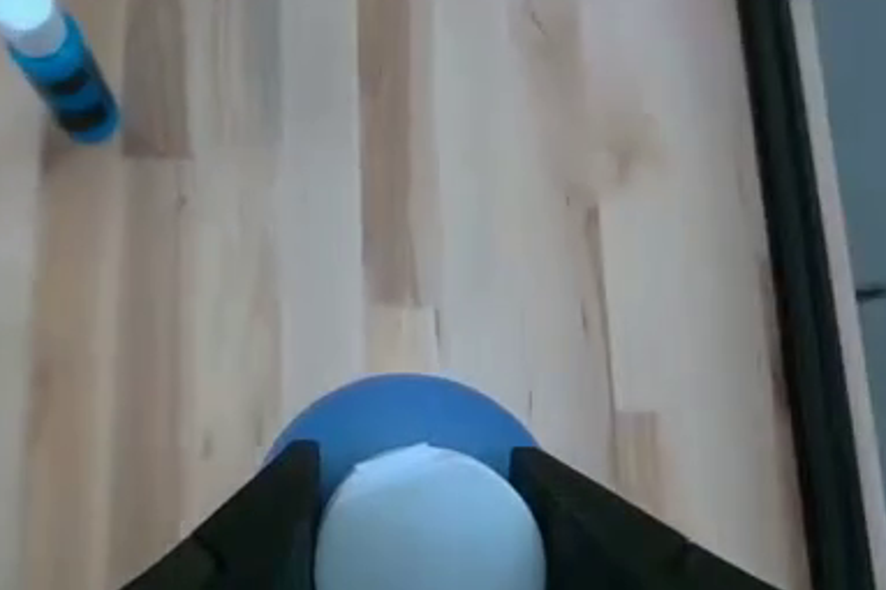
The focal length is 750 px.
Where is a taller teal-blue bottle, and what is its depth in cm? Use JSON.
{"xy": [52, 54], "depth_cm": 33.2}
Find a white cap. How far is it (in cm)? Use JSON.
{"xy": [26, 12], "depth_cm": 31.4}
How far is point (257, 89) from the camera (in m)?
0.420
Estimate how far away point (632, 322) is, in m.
0.404
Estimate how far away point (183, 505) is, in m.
0.377
